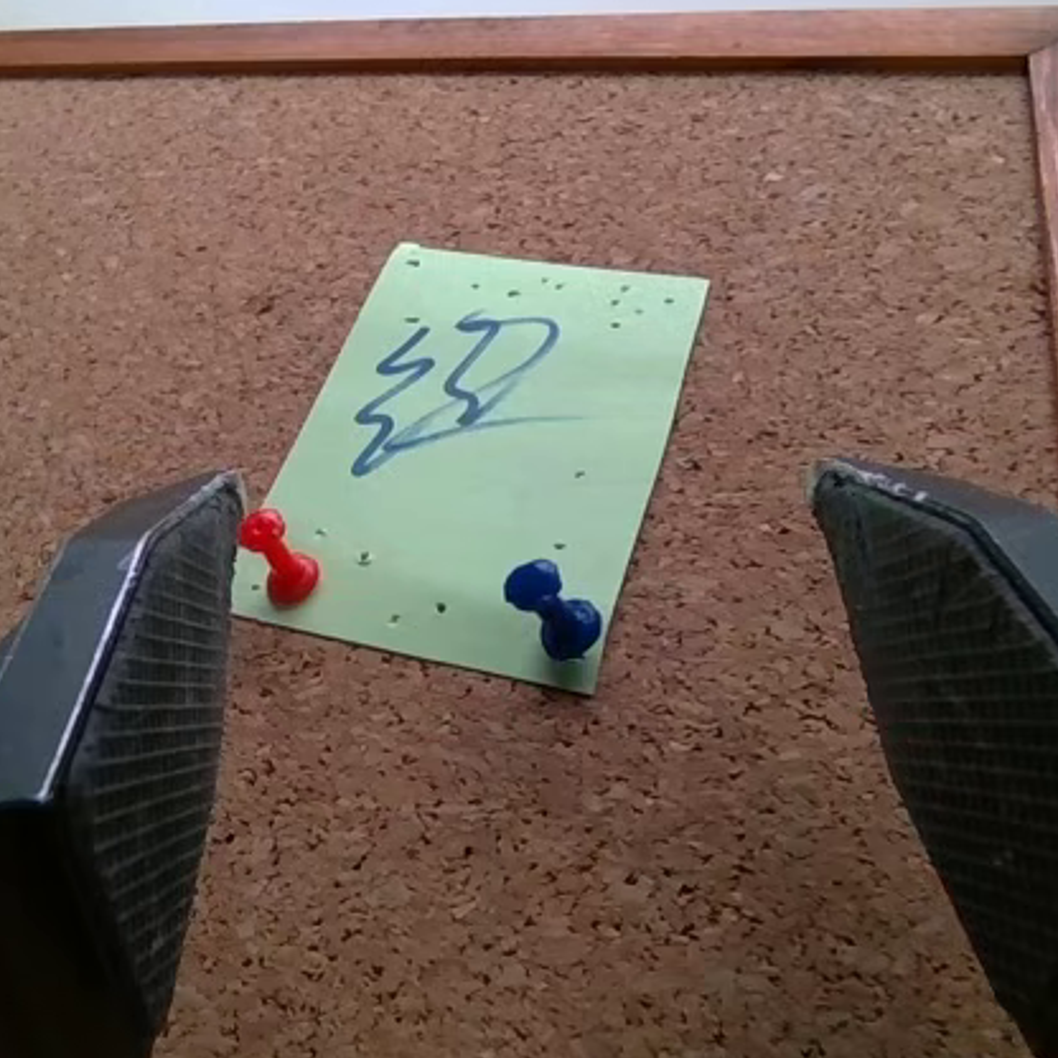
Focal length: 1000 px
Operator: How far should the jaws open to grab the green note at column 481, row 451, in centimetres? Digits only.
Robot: 5.3
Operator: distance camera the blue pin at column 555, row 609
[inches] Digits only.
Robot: 4.6
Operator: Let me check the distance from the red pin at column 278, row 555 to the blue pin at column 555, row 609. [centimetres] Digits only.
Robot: 3.7
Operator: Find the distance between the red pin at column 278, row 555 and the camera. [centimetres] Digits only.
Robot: 12.9
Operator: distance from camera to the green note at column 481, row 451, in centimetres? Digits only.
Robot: 14.4
